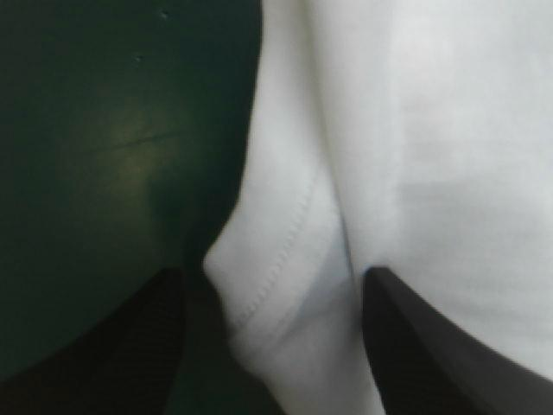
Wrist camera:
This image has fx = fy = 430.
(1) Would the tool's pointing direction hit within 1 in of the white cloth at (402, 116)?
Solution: No.
